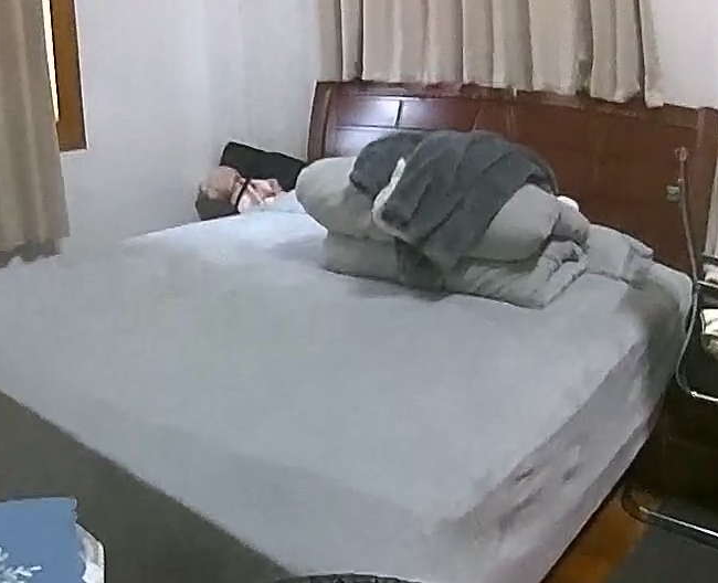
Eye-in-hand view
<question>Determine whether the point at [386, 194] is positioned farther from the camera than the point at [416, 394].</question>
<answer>yes</answer>
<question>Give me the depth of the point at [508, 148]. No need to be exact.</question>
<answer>roughly 179 centimeters</answer>
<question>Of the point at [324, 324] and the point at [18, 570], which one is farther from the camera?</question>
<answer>the point at [324, 324]</answer>
